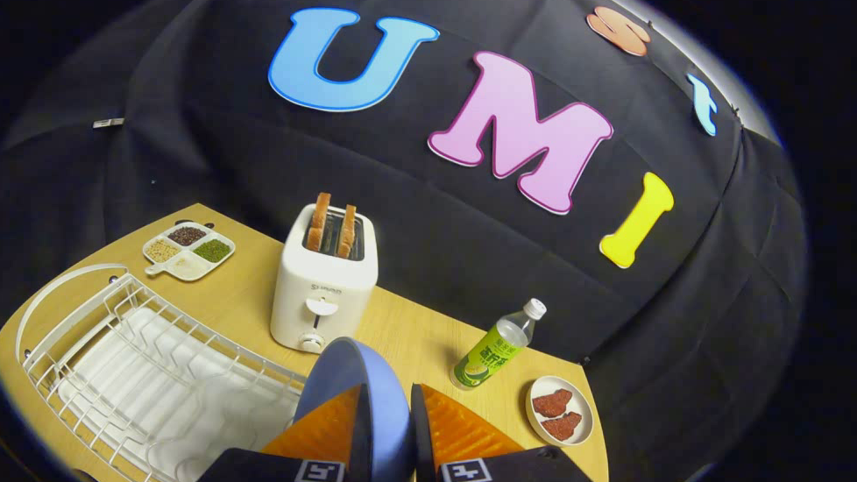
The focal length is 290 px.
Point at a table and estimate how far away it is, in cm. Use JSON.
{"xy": [239, 295], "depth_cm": 42.8}
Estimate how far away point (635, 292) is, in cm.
65.0
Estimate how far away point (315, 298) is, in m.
0.323
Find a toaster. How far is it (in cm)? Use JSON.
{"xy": [324, 282], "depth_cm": 31.6}
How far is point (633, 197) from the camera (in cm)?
50.3
